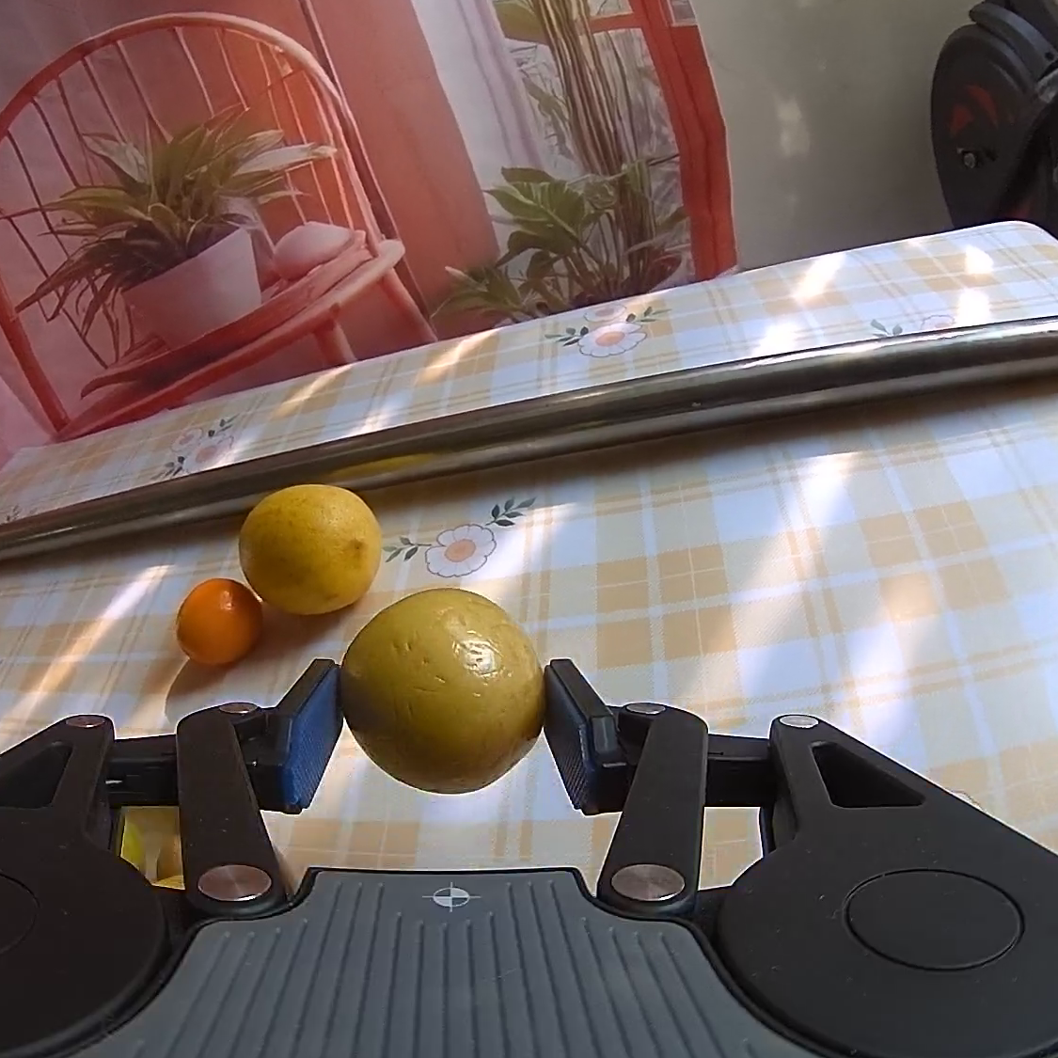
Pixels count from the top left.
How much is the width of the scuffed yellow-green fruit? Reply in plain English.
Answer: The scuffed yellow-green fruit is roughly 0.037 metres across.
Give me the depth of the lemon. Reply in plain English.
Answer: The camera sees the lemon at a depth of 0.274 metres.
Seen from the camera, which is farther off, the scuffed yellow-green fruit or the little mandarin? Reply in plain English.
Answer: Of the scuffed yellow-green fruit and the little mandarin, the one farther from the camera is the little mandarin.
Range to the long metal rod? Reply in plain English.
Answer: By my estimate, the long metal rod is 0.306 metres from the camera.
